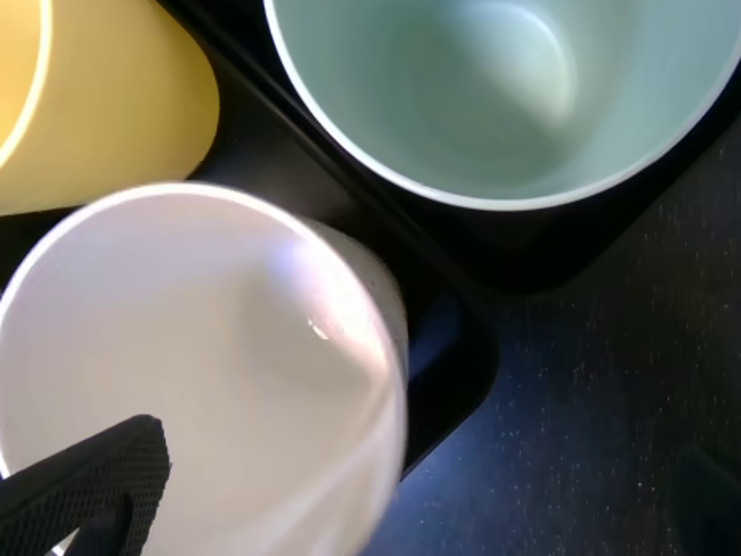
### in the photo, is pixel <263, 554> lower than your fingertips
Yes.

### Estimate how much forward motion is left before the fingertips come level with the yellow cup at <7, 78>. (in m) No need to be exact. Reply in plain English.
I'd say 0.07 meters.

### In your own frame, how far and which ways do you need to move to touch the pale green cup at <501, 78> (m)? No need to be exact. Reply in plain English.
Go 0.02 meters right, 0.05 meters up and 0.09 meters forward.

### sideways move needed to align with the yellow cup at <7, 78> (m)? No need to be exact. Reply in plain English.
Should be 0.11 meters left.

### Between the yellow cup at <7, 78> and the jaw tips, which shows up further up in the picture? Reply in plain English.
The yellow cup at <7, 78> is further up in the picture.

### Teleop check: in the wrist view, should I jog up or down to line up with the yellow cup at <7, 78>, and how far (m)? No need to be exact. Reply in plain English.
You need 0.06 meters up.

